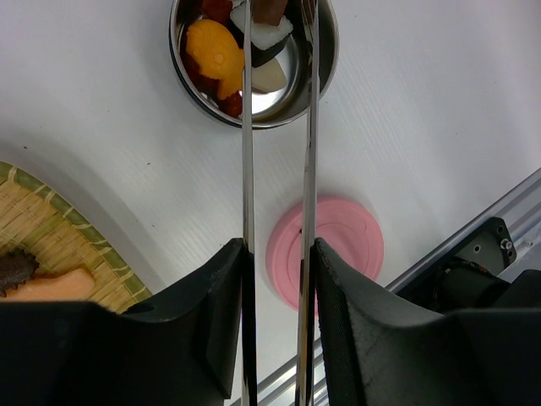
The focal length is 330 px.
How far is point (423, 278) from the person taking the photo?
0.376 m

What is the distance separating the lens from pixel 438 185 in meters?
0.369

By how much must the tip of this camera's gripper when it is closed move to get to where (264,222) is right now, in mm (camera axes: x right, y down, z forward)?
(-11, -1, 170)

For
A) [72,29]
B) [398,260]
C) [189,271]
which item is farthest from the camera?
[398,260]

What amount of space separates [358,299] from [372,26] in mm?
308

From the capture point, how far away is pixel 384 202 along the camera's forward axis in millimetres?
354

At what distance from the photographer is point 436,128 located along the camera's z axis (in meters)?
0.354

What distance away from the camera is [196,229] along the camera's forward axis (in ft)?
0.989

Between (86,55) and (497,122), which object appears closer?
(86,55)

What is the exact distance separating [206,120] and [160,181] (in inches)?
2.60

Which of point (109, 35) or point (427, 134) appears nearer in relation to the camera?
point (109, 35)

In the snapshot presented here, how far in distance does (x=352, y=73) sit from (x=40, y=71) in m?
0.260

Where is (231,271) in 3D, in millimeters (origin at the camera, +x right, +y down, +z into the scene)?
(-15, 23, 110)

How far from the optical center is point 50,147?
25.5 cm

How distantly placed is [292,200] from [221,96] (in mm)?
120

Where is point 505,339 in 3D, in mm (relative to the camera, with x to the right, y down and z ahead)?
(22, 13, 31)

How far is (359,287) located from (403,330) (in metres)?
0.049

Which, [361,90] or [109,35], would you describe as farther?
[361,90]

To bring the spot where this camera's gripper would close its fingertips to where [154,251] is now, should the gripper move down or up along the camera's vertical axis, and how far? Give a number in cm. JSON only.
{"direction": "down", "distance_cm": 2.4}

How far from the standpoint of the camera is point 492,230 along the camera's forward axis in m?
0.393

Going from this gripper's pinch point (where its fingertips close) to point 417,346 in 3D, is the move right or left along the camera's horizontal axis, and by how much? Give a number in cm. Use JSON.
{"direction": "right", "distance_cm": 1.9}

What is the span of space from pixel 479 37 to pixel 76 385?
43.9 centimetres

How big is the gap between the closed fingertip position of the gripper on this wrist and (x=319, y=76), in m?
0.163

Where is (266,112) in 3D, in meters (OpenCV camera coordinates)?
(-0.007, -0.080, 0.288)

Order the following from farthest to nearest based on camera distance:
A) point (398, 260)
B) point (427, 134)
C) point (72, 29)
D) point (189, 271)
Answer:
point (398, 260) → point (427, 134) → point (189, 271) → point (72, 29)

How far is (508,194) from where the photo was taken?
0.402m

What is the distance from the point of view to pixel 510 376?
29mm
